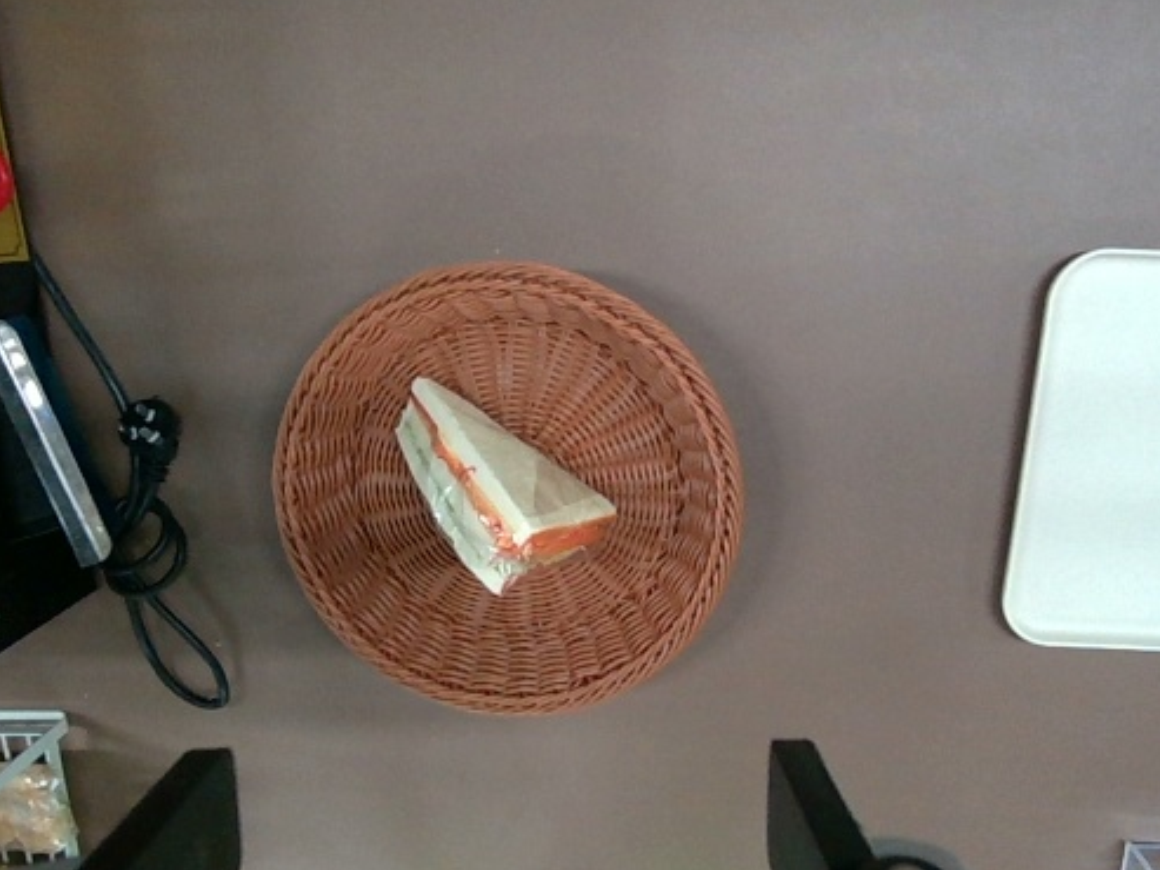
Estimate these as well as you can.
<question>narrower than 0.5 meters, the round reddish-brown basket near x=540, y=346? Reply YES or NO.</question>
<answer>YES</answer>
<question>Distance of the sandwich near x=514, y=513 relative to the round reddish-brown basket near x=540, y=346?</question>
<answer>0.132 meters</answer>
